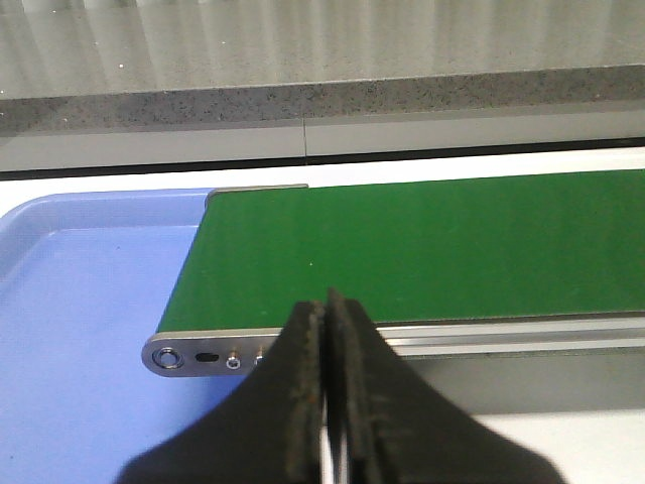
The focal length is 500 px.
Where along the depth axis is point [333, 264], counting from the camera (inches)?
11.7 inches

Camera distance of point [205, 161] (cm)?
57.0 centimeters

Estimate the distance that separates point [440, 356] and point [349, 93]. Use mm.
332 millimeters

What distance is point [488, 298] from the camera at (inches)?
10.4 inches

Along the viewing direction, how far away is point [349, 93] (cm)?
51.9 centimeters

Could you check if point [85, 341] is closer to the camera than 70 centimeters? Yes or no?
Yes

